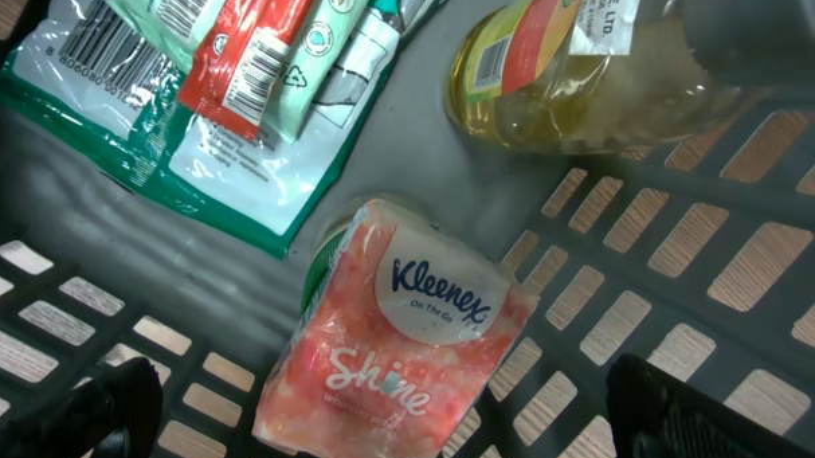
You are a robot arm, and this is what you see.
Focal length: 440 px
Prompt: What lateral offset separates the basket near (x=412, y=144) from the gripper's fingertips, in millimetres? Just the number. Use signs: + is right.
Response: 13

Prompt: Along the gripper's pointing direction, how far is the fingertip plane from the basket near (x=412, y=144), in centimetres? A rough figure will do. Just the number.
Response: 14

